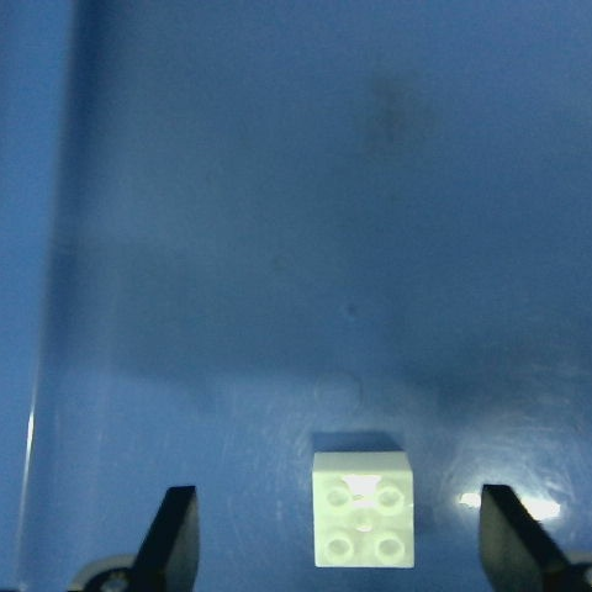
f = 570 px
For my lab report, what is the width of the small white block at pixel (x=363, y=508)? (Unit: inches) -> about 1.3 in
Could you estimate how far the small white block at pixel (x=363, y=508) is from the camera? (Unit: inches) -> about 7.4 in
